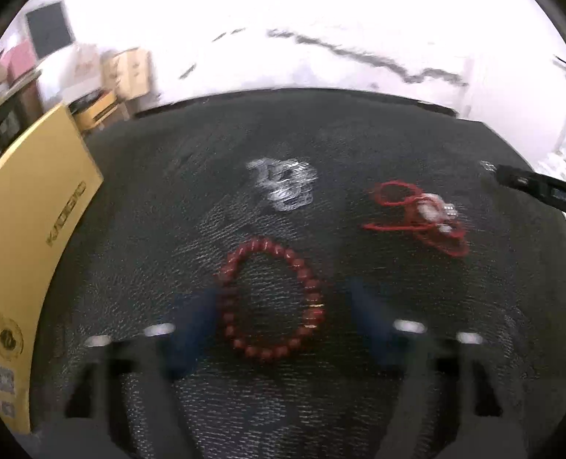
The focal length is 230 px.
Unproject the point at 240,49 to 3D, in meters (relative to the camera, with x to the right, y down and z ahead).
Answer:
(-0.256, -1.085, 1.019)

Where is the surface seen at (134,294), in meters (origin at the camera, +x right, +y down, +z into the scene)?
(-0.099, 0.044, 0.122)

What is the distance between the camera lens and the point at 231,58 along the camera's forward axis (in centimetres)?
106.3

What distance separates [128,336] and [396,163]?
0.868 ft

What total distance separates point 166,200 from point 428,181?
0.243 meters

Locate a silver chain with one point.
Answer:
(284, 185)

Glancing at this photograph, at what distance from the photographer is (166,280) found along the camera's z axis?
0.129 metres

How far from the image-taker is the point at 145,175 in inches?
7.76

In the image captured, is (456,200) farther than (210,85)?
No

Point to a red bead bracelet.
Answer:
(271,300)

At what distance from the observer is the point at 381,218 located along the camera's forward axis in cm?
15.6

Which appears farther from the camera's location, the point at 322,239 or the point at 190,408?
the point at 322,239

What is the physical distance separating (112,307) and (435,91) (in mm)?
1941

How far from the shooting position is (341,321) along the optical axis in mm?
114

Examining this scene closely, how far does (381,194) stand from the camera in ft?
0.559

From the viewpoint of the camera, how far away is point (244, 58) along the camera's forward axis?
1068 millimetres

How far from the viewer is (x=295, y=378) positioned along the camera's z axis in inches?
3.77

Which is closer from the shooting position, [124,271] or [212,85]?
[124,271]

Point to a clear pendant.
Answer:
(424, 212)

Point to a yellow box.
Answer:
[30,223]

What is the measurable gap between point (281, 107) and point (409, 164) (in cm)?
18.1
